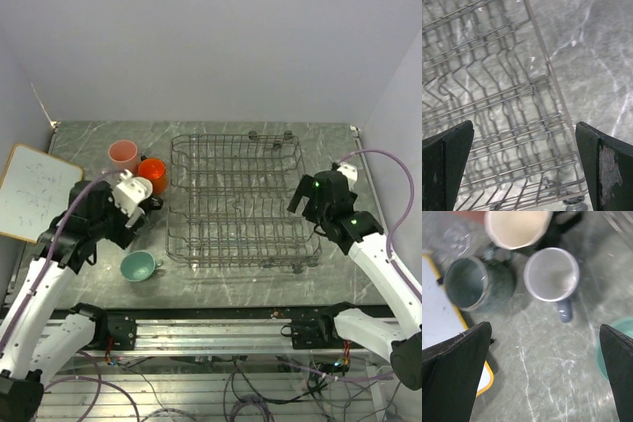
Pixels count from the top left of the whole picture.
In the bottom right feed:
the dark grey mug at 466,282 left/right of gripper ... Left
the light grey mug at 551,274 sideways distance from gripper ... 0.5 centimeters to the right
fingertips to the dark grey mug at 466,282 along approach axis ... 16.4 centimeters
